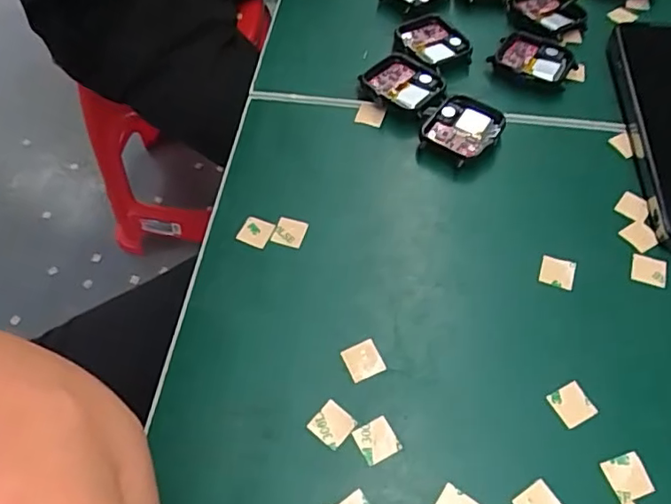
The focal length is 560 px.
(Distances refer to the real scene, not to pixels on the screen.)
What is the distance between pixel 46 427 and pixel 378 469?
14.4 cm

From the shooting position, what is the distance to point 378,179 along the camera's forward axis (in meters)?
0.305

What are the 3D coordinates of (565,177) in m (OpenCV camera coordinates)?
(0.125, -0.040, 0.309)

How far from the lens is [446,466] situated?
8.81 inches

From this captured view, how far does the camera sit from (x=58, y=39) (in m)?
0.682

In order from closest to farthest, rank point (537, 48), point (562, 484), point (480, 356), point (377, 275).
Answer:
point (562, 484) → point (480, 356) → point (377, 275) → point (537, 48)

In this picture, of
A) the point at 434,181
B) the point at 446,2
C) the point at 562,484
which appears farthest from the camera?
the point at 446,2

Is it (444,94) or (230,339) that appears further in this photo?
(444,94)

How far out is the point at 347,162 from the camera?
1.029 ft

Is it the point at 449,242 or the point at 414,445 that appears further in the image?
the point at 449,242

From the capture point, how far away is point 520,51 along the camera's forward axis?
1.134 ft

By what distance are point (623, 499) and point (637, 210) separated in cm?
14.5

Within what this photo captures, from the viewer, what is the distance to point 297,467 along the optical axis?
224 mm

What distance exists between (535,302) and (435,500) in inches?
4.07

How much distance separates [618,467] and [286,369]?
0.140 metres

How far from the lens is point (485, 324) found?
259mm

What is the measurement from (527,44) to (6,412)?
34.1 centimetres

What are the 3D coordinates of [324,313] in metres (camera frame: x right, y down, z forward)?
(-0.005, 0.029, 0.263)

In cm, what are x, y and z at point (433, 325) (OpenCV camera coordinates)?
(4.4, 3.3, 25.7)

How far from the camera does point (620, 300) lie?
266 millimetres

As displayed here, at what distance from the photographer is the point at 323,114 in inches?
13.37

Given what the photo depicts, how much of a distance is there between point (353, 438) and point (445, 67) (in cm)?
22.8

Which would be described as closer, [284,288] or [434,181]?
[284,288]
